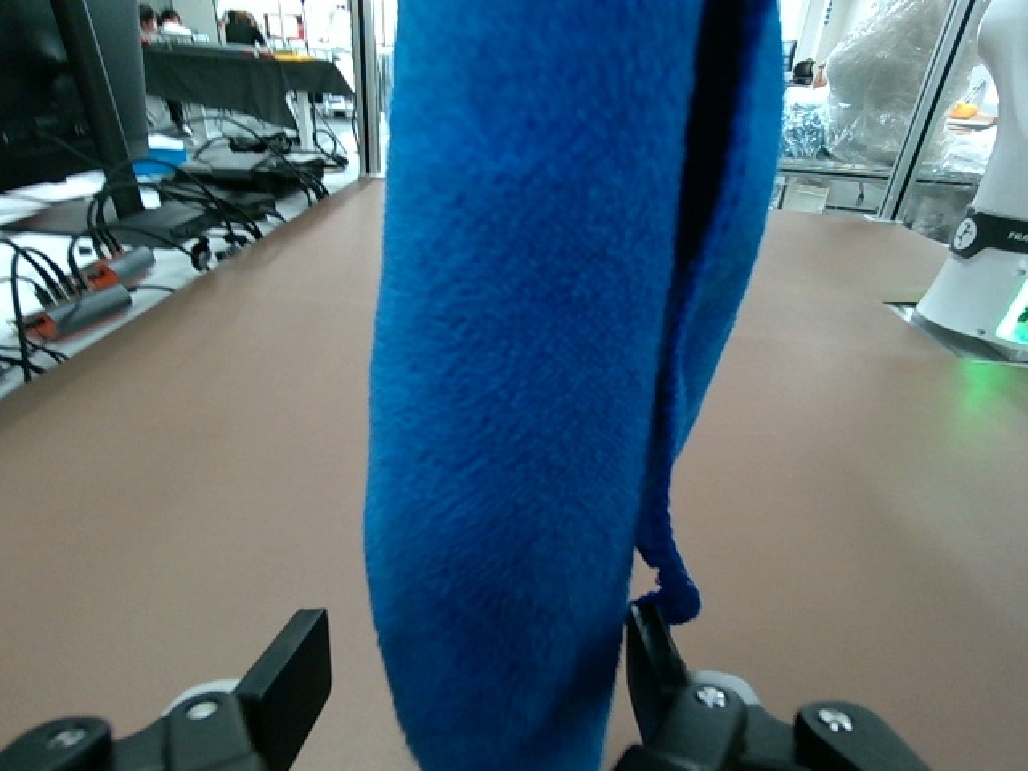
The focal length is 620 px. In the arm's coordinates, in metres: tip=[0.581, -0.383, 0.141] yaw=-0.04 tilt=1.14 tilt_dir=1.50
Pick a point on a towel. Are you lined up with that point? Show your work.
Towel: pixel (532, 402)
Going straight down, the gripper lands: below the image
Gap right in the image ≈ 0.008 m
Gap up in the image ≈ -0.031 m, ignoring height (the point only appears above the landing spot because of the viewpoint)
Image right, in the arm's axes = (cos(yaw), sin(yaw)) = (cos(-0.04), sin(-0.04)) = (0.999, -0.040)
Image up, in the arm's axes = (-sin(yaw), cos(yaw)) = (0.040, 0.999)
Move = gap right × image right + gap up × image up = 0.008 × (0.999, -0.040) + (-0.031) × (0.040, 0.999) = (0.007, -0.031) m
Goal = tip + move = (0.581, -0.383) + (0.007, -0.031) = (0.588, -0.414) m
Distance to move = √(0.007² + (-0.031)²) = 0.032 m
Lined up (within 0.02 m)? 0.032 ≥ 0.02, so no
